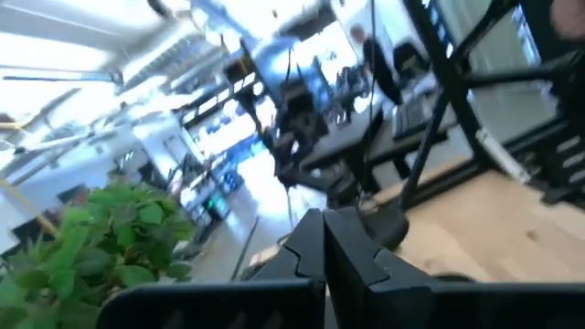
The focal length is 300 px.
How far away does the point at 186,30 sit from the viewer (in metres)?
4.410

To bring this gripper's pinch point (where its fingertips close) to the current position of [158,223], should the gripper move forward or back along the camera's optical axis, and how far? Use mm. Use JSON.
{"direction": "forward", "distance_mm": 259}

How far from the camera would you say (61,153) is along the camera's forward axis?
14.320 ft

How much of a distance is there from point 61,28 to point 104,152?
189.3 cm

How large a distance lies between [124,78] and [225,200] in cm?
257.0

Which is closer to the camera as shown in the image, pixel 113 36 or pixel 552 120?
pixel 552 120

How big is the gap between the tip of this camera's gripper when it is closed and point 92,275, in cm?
32.8

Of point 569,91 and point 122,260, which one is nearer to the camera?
point 122,260

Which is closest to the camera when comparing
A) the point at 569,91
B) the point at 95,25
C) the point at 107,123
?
the point at 569,91

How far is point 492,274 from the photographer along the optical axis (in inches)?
18.59

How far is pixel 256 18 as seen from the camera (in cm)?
423.5

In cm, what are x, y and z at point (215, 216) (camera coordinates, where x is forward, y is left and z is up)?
(522.4, 141.1, -85.8)

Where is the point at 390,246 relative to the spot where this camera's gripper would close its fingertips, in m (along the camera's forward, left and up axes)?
(0.284, -0.117, -0.086)

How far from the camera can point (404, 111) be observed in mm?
1321

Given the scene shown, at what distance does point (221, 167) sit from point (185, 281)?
16.945ft

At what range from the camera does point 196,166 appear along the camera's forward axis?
5.382m

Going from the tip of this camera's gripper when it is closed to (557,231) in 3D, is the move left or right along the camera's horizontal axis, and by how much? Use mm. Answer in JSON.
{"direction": "right", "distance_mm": 418}

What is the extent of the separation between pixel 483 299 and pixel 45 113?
5703 millimetres

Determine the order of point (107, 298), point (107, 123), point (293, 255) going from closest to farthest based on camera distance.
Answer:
point (293, 255) → point (107, 298) → point (107, 123)

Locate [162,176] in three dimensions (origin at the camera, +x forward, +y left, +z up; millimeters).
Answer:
(5126, 2310, -162)

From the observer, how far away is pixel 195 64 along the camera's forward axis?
16.501 ft

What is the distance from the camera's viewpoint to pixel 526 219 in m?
0.536

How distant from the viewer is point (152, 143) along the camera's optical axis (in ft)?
16.851

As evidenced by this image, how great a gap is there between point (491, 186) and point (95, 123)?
5.481 metres

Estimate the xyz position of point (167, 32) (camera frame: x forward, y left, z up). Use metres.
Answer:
(4.395, 1.907, 2.023)

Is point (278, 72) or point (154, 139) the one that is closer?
point (278, 72)

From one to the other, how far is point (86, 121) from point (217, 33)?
8.113 ft
